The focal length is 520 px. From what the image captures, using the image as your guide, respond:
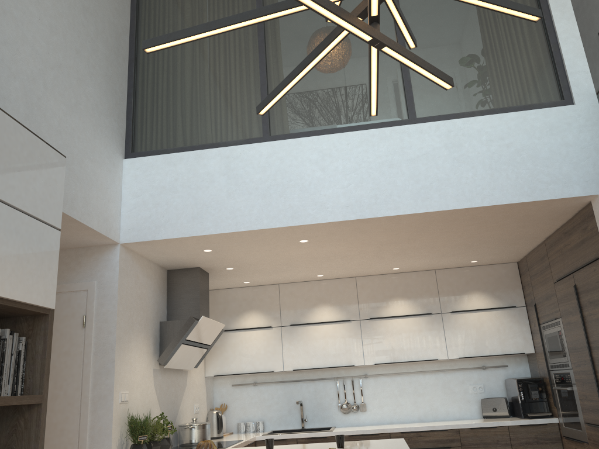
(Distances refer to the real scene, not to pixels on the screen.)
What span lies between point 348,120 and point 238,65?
107 cm

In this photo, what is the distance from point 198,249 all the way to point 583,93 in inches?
124

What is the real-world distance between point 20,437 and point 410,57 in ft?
7.36

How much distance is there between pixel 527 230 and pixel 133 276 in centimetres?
325

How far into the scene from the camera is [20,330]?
241 cm

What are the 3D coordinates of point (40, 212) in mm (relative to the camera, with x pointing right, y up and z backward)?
(-1196, 55, -2398)

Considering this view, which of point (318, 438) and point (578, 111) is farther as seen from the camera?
point (318, 438)

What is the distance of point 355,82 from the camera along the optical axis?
4.12m

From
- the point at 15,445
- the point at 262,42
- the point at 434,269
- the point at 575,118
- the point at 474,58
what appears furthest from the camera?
the point at 434,269

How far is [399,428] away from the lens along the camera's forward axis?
4.95m

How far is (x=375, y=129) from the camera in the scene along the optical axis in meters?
3.92

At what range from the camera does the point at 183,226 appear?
153 inches

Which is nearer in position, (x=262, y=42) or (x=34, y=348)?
(x=34, y=348)

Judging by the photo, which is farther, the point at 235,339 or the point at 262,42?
the point at 235,339

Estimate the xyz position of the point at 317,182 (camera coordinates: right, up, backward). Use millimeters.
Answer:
(133, 311, -3858)

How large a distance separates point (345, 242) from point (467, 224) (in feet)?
3.20

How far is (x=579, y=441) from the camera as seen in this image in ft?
14.2

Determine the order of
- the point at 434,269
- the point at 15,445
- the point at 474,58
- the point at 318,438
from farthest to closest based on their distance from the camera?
the point at 434,269
the point at 318,438
the point at 474,58
the point at 15,445

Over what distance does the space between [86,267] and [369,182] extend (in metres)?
2.21

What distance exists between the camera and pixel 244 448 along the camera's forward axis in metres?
4.08

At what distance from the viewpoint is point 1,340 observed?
2.24m

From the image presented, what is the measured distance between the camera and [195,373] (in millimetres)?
5312

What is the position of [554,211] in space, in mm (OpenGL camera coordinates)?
(1899, 98, -3867)
